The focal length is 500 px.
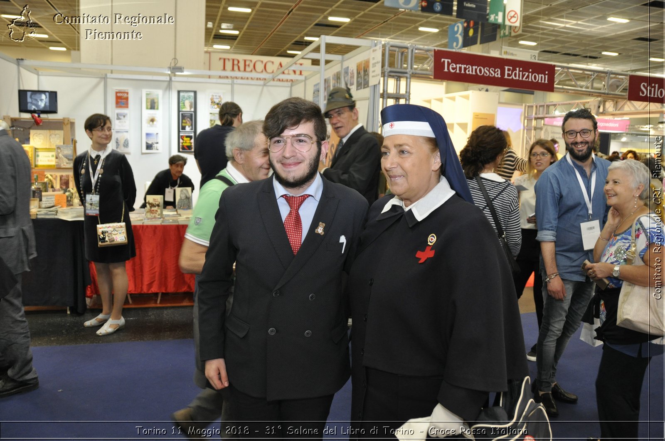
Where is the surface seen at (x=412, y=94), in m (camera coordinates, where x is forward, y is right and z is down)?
(13.42, 2.15, -3.37)

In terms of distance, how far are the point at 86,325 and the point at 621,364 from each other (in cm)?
409

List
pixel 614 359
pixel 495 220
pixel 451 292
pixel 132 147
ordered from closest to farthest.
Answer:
1. pixel 451 292
2. pixel 614 359
3. pixel 495 220
4. pixel 132 147

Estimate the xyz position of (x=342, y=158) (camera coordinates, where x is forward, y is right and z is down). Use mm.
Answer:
(3666, 71, -451)

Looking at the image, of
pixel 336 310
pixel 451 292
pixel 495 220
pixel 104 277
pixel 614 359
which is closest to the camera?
pixel 451 292

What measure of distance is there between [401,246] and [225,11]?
11.9m

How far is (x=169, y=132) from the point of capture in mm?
7824

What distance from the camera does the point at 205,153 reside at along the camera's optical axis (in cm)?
423

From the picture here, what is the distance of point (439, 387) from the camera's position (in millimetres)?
1441

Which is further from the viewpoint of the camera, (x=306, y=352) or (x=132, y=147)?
(x=132, y=147)

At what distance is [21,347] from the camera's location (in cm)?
312

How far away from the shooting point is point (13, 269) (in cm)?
307

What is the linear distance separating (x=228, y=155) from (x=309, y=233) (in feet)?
2.89

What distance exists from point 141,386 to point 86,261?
187 centimetres

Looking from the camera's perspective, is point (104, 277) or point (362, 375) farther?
point (104, 277)

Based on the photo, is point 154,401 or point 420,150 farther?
point 154,401

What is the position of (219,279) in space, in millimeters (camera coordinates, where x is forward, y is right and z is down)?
(1705, -382, 200)

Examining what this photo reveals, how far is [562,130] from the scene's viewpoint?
3010mm

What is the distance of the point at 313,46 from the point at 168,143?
3329 millimetres

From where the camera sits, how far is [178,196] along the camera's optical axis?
224 inches

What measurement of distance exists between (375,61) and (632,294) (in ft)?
11.5

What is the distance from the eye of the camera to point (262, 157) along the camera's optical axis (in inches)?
87.7

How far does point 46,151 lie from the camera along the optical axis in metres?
6.79
